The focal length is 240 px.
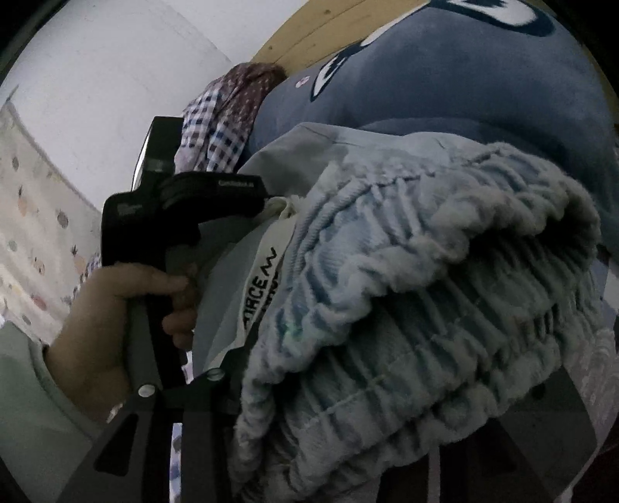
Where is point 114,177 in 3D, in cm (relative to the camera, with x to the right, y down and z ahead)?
(-97.5, -46.4, 85.5)

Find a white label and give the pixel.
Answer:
(263, 294)

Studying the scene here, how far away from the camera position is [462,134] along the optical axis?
160 millimetres

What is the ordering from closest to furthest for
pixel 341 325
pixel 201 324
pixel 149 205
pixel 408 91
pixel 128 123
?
pixel 341 325, pixel 149 205, pixel 201 324, pixel 408 91, pixel 128 123

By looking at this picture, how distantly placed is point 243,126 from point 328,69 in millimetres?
463

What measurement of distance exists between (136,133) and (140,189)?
1206 mm

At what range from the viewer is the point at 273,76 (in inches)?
26.59

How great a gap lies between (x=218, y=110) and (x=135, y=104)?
25.65 inches

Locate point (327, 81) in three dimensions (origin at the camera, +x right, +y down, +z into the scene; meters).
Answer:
(0.038, -0.331, 0.326)

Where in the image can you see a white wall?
(116, 77)

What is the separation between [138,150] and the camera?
873 millimetres

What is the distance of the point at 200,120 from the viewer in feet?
2.062

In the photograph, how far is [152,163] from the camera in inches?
5.22

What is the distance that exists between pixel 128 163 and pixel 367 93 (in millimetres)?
1202

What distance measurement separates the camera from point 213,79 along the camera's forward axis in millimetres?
897

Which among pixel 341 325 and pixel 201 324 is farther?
pixel 201 324

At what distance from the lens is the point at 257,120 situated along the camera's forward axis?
2.293ft

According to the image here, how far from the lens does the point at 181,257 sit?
0.514ft

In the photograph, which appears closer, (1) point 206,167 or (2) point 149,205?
(2) point 149,205
